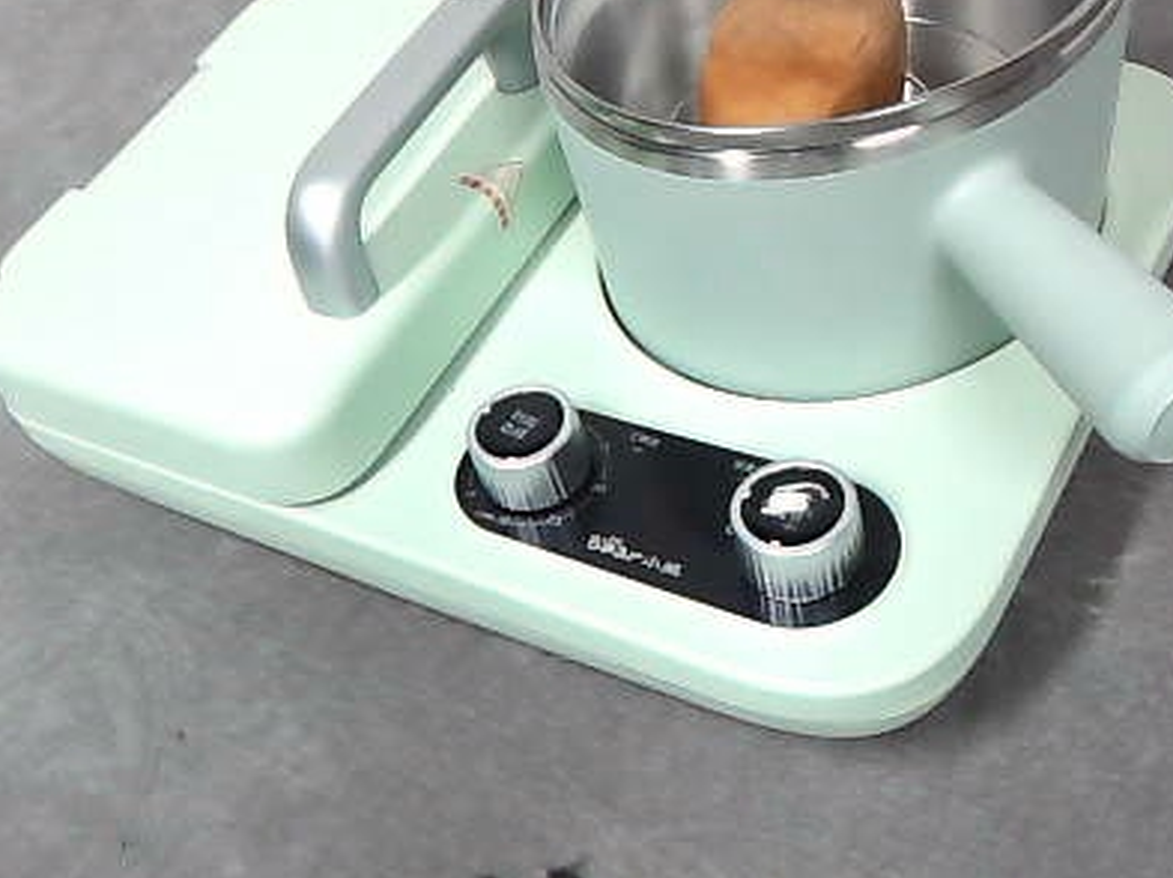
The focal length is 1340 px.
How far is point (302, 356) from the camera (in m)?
0.407
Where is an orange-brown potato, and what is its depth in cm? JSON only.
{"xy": [807, 37], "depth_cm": 35.8}
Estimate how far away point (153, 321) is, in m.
0.438
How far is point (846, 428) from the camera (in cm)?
38.0
